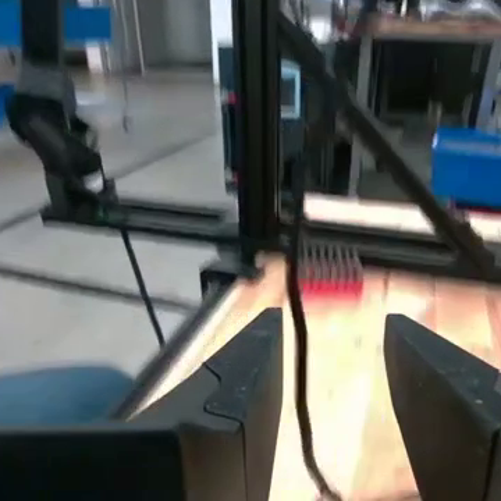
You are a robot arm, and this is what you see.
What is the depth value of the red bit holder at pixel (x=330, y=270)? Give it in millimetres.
424 mm or so.

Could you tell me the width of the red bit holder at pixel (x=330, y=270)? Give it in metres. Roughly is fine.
Probably around 0.06 m.

